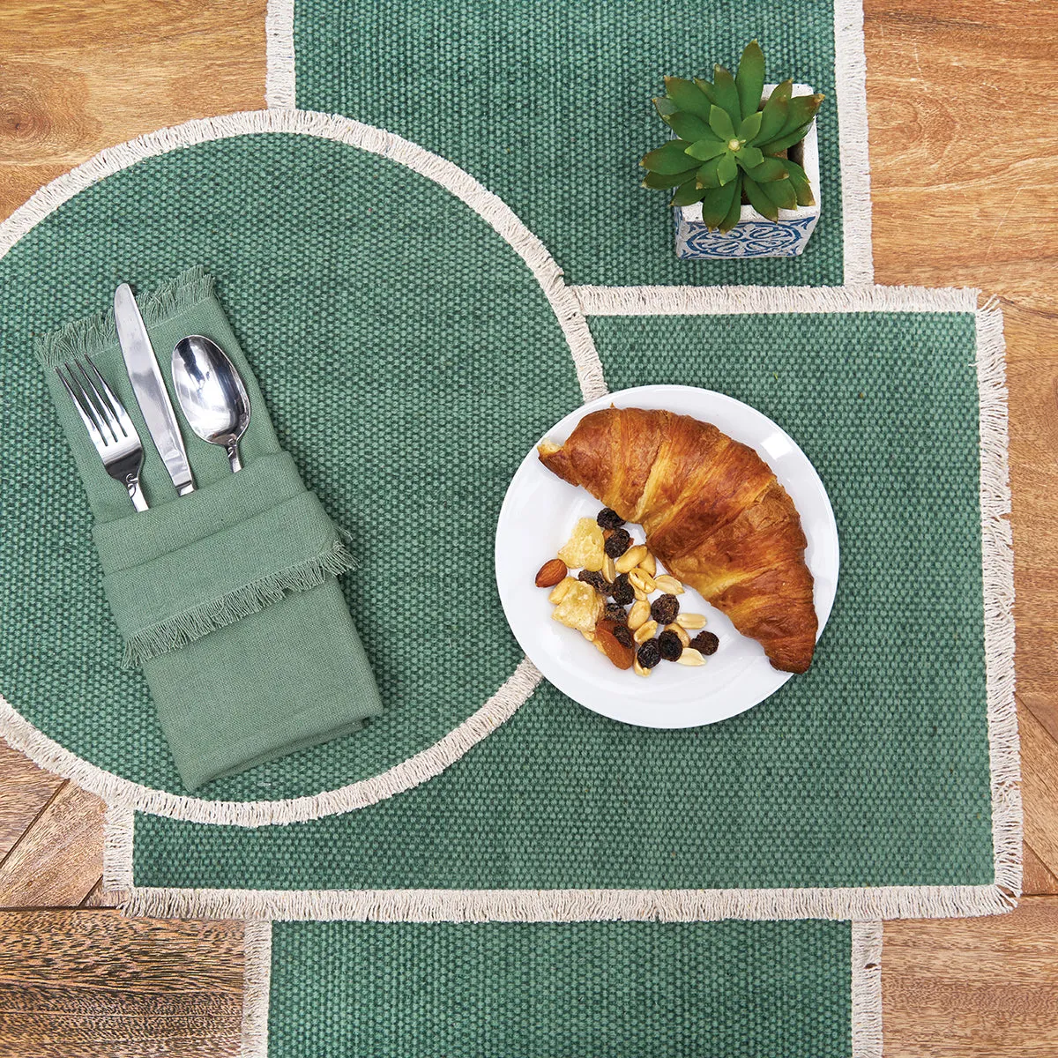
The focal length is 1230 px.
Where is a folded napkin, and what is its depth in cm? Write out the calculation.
Pixel: (218, 565)
Opposite edges: (137, 298), (286, 751)
Size in pixels = √((286 - 137)² + (751 - 298)²) = 477 px
Physical size ≈ 25.2 cm
Distance from the camera = focal length × physical size / size in pixels = 1230 × 25.2 / 477 = 65.0 cm
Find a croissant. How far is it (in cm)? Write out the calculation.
Pixel: (703, 517)
Opposite edges: (592, 412), (815, 625)
Size in pixels = √((815 - 592)² + (625 - 412)²) = 308 px
Physical size ≈ 15.6 cm
Distance from the camera = focal length × physical size / size in pixels = 1230 × 15.6 / 308 = 62.3 cm
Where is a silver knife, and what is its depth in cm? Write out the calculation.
Pixel: (150, 388)
Opposite edges: (118, 286), (184, 494)
Size in pixels = √((184 - 118)² + (494 - 286)²) = 218 px
Physical size ≈ 11.8 cm
Distance from the camera = focal length × physical size / size in pixels = 1230 × 11.8 / 218 = 66.6 cm
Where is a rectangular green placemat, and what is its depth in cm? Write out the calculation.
Pixel: (776, 767)
Opposite edges: (134, 906), (1004, 481)
Size in pixels = √((1004 - 134)² + (906 - 481)²) = 968 px
Physical size ≈ 52.7 cm
Distance from the camera = focal length × physical size / size in pixels = 1230 × 52.7 / 968 = 67.0 cm
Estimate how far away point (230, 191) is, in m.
0.685
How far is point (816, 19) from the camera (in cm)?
68.4
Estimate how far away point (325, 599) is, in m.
0.649
